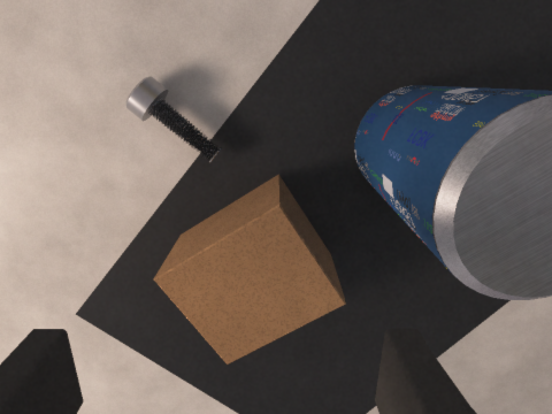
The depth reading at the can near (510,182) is 10 cm.
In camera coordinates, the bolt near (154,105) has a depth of 19 cm.
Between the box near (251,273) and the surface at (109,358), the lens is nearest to the box near (251,273).
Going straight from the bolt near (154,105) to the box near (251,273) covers 11 cm.
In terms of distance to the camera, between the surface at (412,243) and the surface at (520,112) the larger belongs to the surface at (412,243).
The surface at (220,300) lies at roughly 19 cm from the camera.
